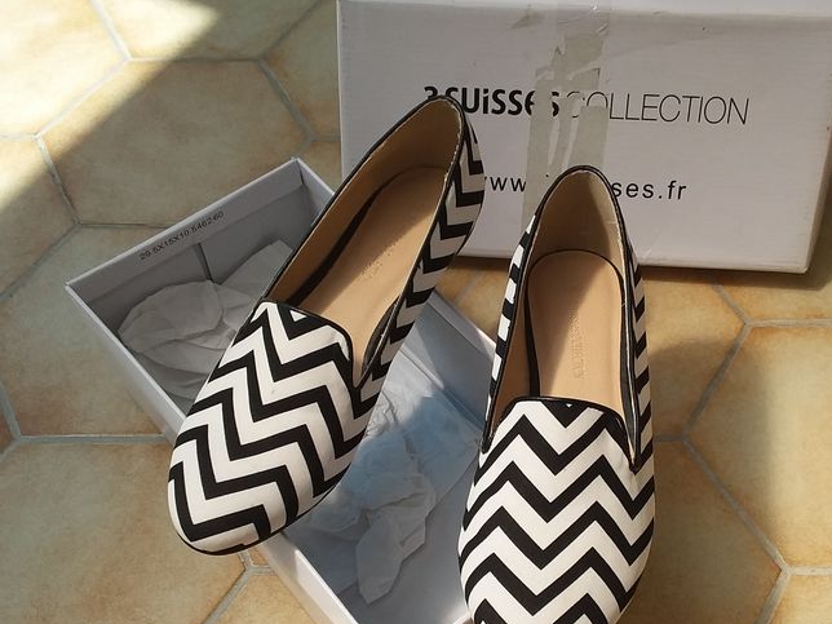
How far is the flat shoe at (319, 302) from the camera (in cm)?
52.1
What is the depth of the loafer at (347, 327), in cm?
52.1
